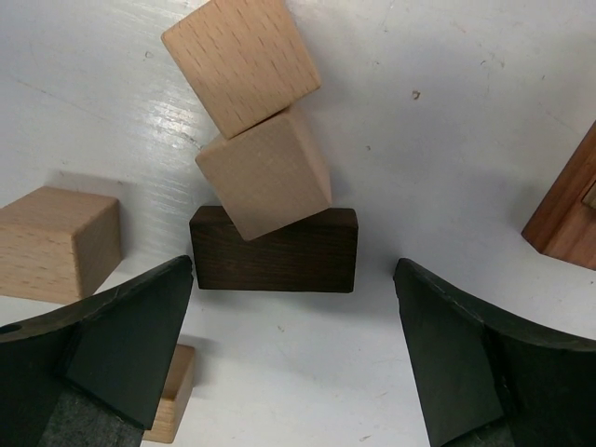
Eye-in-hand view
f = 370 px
Would a small leftward shift of the gripper, as seen by the wrist camera, take it away from or toward the reddish-brown block at x=568, y=209?
Answer: Away from
If the reddish-brown block at x=568, y=209 were moved to the other side of the tan block at x=264, y=174, which way would it travel in the picture, left or right?
Answer: Left
